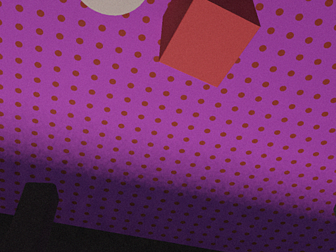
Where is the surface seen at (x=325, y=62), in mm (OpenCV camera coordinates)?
(127, -52, 331)

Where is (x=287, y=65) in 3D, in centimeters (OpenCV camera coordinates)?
(9.8, -4.9, 33.4)

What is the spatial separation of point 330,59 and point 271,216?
0.205 m

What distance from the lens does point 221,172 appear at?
41.8 centimetres

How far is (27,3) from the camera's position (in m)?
0.306

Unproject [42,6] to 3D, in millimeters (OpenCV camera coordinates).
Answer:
(-94, -90, 308)

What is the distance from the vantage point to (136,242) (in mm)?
532

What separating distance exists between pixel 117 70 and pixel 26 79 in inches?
3.15

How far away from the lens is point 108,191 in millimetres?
443

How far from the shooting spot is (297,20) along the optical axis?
309 millimetres

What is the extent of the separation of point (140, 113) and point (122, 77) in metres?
0.041

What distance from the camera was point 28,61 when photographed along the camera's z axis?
0.339 m

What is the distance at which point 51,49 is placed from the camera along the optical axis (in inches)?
13.04

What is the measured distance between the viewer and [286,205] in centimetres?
44.9

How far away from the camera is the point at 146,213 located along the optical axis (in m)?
0.467
